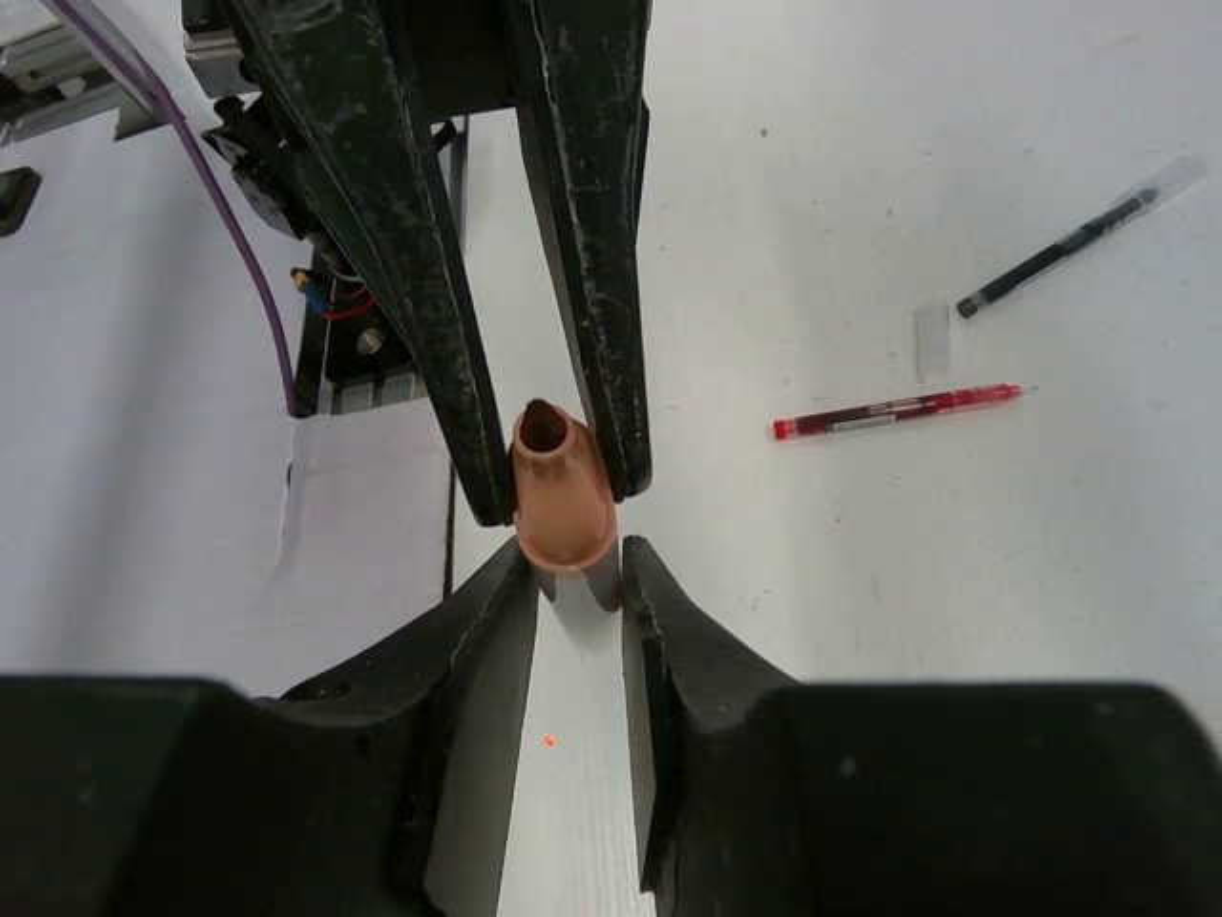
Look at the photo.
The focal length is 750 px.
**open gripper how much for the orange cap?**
approximately 13 mm

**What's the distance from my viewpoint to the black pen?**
approximately 381 mm

